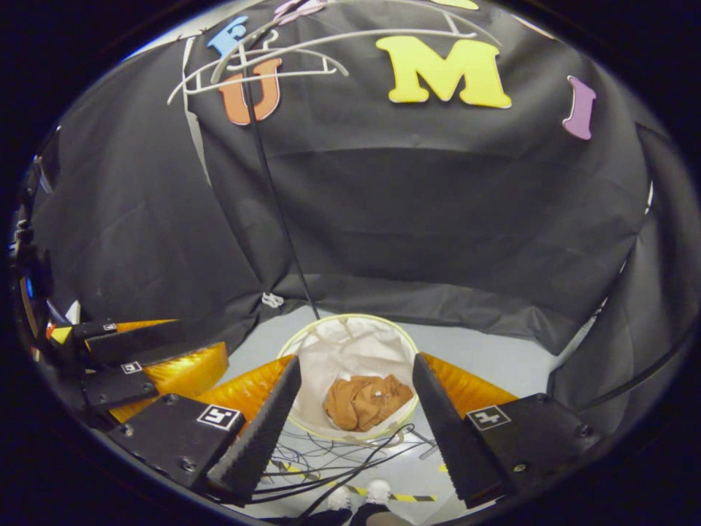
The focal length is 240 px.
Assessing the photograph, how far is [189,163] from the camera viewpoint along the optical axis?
73.6 cm

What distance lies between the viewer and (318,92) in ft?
1.621

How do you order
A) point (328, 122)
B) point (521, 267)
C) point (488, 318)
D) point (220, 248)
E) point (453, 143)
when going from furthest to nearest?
point (220, 248) > point (488, 318) > point (521, 267) > point (328, 122) > point (453, 143)

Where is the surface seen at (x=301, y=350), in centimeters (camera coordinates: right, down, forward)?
(-13.5, 26.7, 58.7)

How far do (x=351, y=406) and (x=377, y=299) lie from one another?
0.591 m

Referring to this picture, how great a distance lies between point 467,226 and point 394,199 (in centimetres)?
25.5

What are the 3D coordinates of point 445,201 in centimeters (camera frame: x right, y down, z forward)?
(28.6, -21.1, 64.8)

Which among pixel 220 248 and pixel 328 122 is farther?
pixel 220 248

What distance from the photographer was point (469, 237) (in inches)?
27.83

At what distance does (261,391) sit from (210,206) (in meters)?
1.049

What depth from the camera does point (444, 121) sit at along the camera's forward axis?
0.464 metres

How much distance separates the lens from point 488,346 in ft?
2.495

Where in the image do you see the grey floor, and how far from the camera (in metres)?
[515, 359], 0.668 metres

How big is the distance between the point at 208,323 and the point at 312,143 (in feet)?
3.634

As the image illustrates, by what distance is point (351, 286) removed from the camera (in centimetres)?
110.5

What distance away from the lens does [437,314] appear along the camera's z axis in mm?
910

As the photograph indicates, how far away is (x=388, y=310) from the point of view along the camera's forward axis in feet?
3.300

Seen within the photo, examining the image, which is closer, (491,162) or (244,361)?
(491,162)
